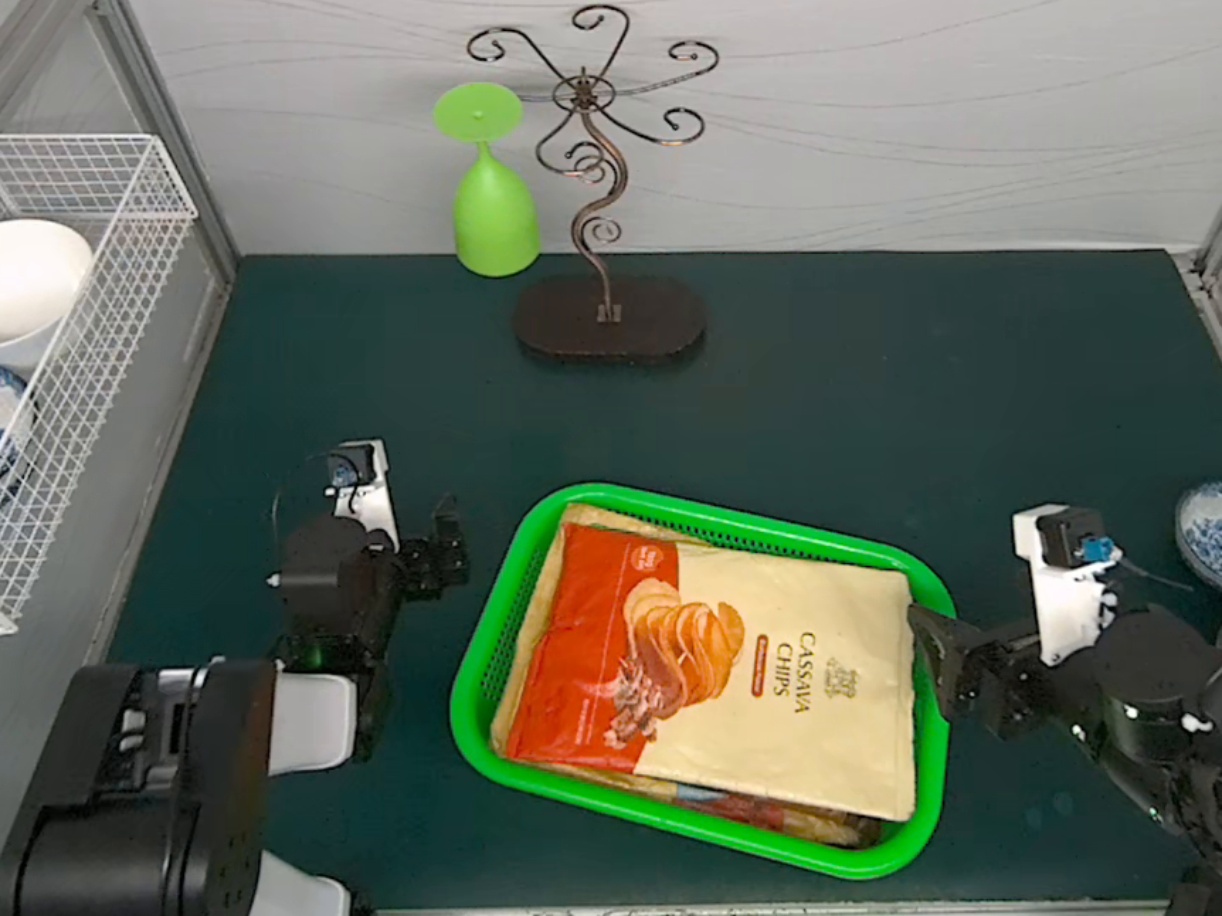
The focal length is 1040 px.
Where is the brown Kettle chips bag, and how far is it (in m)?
(797, 821), 0.788 m
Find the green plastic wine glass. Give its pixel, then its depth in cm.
(503, 243), 98.8 cm
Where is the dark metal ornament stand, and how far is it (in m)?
(564, 319), 1.171 m
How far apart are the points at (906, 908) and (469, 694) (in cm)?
38.3
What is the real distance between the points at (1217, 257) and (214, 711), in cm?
119.7
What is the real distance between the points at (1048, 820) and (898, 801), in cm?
18.5
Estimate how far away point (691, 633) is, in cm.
81.0
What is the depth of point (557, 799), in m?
0.759
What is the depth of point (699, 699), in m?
0.774
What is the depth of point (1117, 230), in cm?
126.3
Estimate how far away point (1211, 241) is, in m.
1.261
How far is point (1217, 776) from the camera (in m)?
0.528
